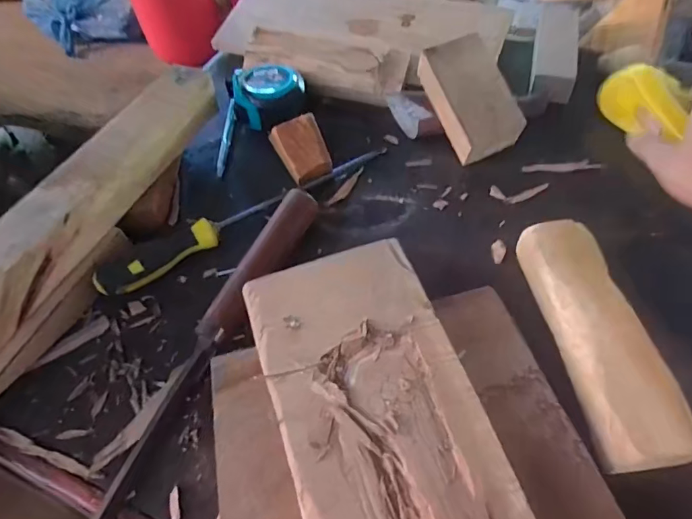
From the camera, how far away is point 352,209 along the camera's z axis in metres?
0.43

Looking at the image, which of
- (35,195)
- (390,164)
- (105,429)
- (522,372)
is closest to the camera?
(522,372)

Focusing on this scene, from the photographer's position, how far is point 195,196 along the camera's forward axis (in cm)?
46.3

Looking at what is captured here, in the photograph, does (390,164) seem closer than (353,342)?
No

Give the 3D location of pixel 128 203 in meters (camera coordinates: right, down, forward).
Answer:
(-0.192, -0.050, 0.412)

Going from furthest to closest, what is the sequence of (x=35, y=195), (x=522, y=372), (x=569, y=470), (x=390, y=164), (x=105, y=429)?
(x=390, y=164) > (x=35, y=195) > (x=105, y=429) > (x=522, y=372) > (x=569, y=470)

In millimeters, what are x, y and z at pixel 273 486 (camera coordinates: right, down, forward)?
(-44, 139, 283)

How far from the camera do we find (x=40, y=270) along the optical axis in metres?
0.36

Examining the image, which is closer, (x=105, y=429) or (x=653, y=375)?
(x=653, y=375)

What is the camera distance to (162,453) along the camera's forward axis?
321 mm

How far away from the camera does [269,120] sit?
48.3 cm

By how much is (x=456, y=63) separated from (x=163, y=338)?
36.0 cm

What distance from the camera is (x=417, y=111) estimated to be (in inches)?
19.34

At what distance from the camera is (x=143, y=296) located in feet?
1.30

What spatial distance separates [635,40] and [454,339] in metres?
0.49

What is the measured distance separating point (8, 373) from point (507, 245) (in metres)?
0.40

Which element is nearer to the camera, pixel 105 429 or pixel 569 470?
pixel 569 470

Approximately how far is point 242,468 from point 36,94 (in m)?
1.19

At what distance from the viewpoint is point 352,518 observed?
247 mm

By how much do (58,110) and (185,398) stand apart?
1075 millimetres

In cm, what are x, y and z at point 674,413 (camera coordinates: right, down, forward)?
(19.5, 9.1, 26.7)

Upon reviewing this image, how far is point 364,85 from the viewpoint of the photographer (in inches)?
19.49

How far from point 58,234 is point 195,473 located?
20.7 cm
